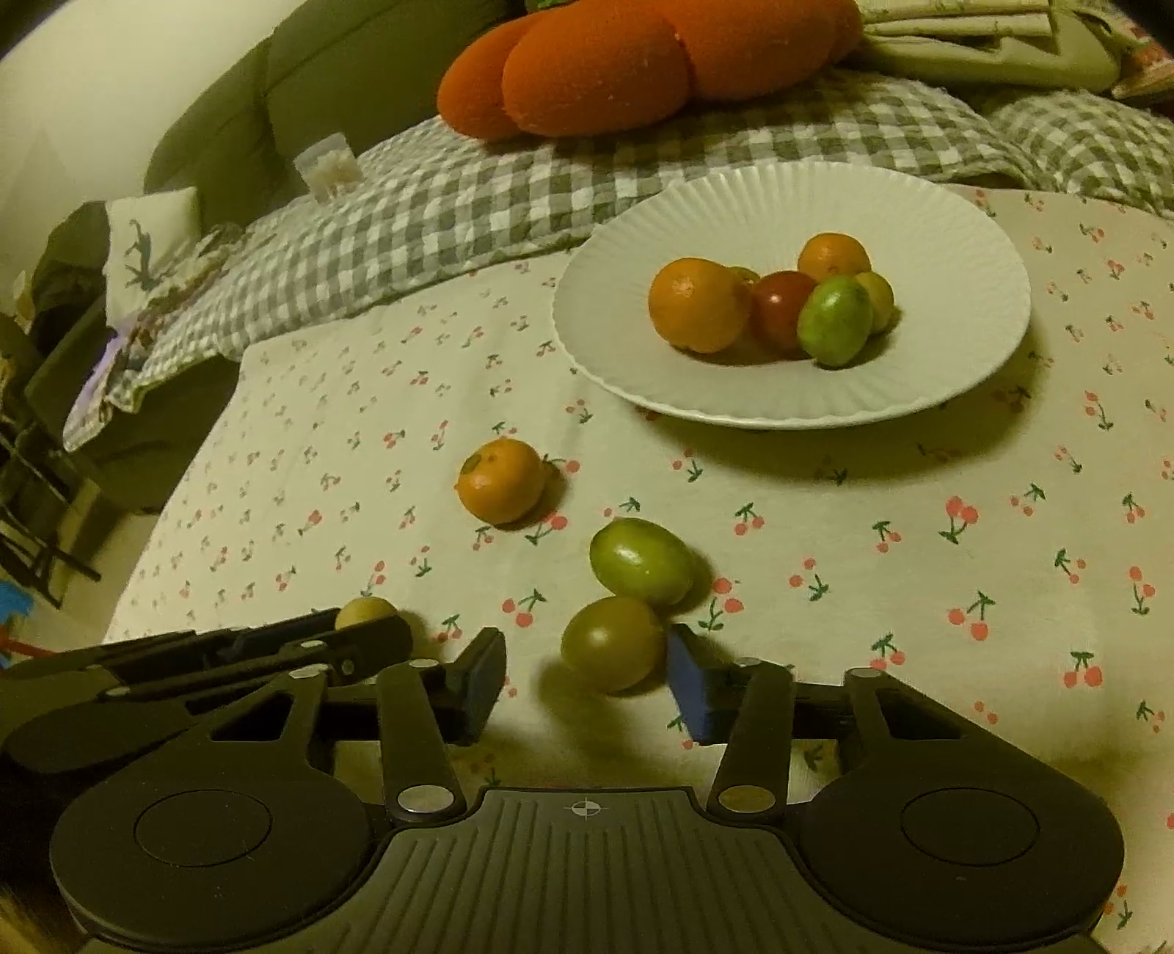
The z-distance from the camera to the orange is 20.9cm.
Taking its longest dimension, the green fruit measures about 3.7cm.
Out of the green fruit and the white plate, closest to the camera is the green fruit.
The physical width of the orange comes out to 3.3cm.
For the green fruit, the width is 2.4cm.
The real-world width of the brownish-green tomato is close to 2.9cm.
